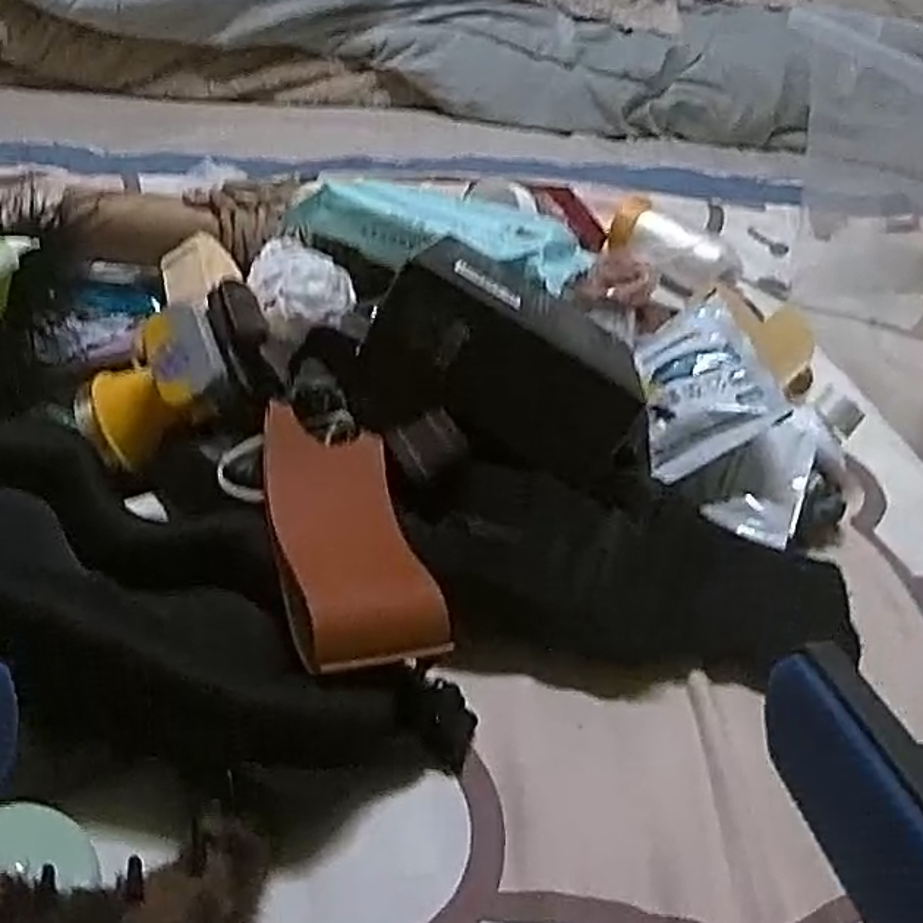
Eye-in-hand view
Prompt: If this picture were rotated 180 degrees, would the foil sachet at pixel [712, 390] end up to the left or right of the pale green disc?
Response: left

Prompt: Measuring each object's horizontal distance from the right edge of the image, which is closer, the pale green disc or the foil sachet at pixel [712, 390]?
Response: the foil sachet

